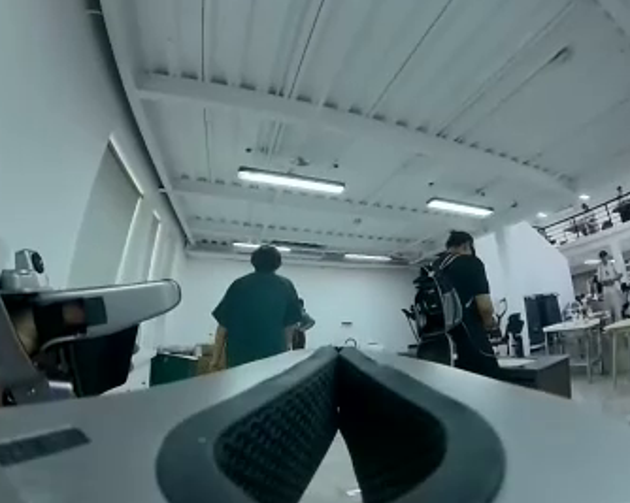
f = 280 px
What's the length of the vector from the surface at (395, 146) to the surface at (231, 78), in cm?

149.9

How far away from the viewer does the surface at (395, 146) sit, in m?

2.337

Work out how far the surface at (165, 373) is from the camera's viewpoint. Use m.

2.959

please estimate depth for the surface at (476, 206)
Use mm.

3353

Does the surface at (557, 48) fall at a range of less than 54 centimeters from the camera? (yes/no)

no

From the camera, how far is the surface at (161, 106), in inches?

84.7

